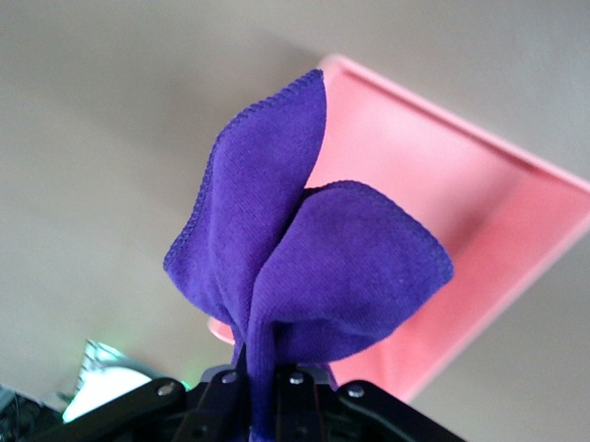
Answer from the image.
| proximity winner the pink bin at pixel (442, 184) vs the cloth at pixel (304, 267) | cloth |
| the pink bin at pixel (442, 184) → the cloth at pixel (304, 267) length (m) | 0.32 |
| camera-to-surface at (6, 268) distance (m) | 0.56 |
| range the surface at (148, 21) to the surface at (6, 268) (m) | 0.47 |
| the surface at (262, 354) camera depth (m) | 0.12 |
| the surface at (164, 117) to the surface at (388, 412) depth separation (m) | 0.30 |
